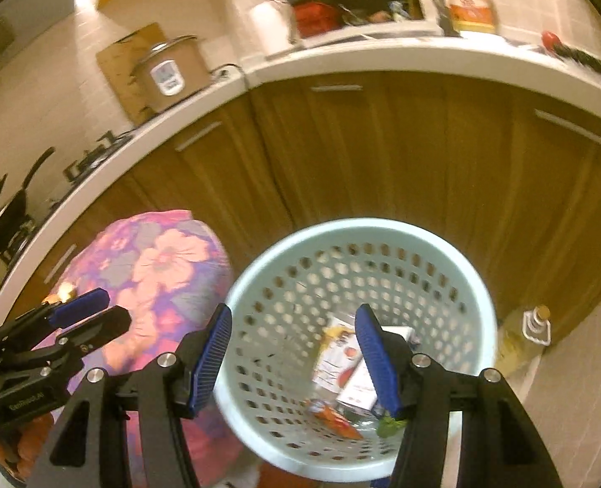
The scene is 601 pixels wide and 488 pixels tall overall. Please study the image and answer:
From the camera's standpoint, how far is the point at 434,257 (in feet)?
0.818

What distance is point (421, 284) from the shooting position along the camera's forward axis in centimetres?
28.9

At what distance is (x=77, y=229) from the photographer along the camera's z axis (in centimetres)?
45.3

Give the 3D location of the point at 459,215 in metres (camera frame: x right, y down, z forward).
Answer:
(0.378, -0.070, 0.526)

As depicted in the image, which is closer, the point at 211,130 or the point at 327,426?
the point at 327,426

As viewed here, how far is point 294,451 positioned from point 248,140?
2.450 ft

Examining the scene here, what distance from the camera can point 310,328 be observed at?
1.239ft

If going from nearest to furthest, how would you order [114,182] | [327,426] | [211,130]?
[327,426], [114,182], [211,130]

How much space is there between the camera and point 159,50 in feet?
1.865

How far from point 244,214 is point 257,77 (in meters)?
0.431

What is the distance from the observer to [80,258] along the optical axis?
41.8 cm

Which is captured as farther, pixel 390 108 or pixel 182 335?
pixel 390 108

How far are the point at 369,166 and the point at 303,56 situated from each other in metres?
0.330

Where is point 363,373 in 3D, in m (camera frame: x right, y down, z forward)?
(0.081, 0.164, 0.292)

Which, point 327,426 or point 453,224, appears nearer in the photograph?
point 327,426

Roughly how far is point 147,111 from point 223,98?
463 millimetres

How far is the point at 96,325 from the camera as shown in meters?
0.110

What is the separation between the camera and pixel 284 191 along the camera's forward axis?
2.900ft

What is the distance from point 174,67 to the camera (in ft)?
2.035

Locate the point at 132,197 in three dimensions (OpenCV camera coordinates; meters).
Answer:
(-0.421, -0.120, 0.542)

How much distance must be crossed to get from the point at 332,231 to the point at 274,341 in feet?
0.533

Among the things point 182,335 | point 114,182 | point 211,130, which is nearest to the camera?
point 182,335

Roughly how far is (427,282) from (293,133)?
63.8cm
